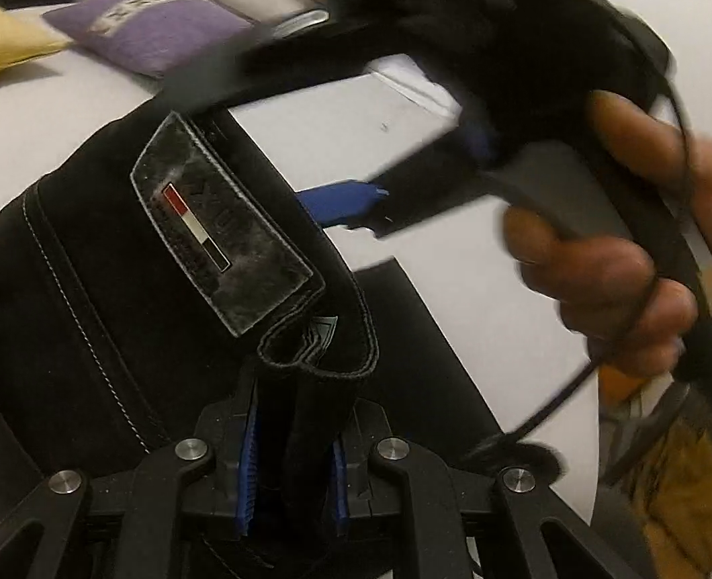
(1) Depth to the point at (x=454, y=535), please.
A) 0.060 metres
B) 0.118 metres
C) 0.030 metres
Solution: A
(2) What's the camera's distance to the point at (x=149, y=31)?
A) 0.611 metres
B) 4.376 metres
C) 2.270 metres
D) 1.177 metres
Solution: A
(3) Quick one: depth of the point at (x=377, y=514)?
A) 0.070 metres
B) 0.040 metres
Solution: A
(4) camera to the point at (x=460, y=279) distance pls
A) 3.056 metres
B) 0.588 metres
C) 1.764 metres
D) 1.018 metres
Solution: B
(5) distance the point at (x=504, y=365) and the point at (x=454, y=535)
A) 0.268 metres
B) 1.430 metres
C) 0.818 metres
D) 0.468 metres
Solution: D
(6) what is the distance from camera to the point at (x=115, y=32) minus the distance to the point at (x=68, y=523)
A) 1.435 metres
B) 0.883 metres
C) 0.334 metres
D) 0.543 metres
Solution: D
